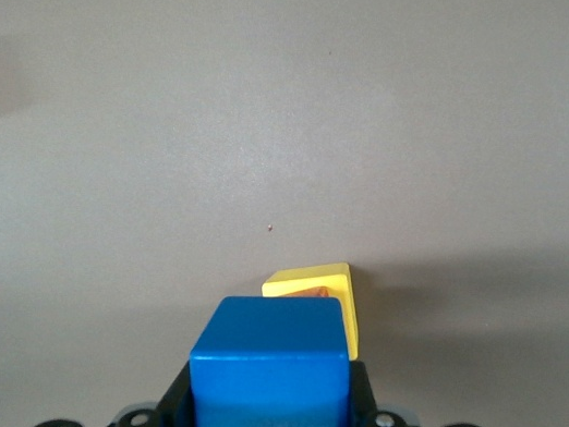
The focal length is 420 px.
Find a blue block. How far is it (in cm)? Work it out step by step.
Location: (270, 355)
Opposite edges: (193, 393), (348, 393)
Size in the image = 348 - 193 = 155 px
Actual size: about 4.8 cm
Depth = focal length * actual size / size in the image = 420 * 4.8 / 155 = 13.0 cm
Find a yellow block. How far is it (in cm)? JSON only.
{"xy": [333, 278], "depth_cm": 23.9}
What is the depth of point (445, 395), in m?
0.280
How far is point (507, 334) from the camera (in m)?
0.273
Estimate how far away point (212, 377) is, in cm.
12.9
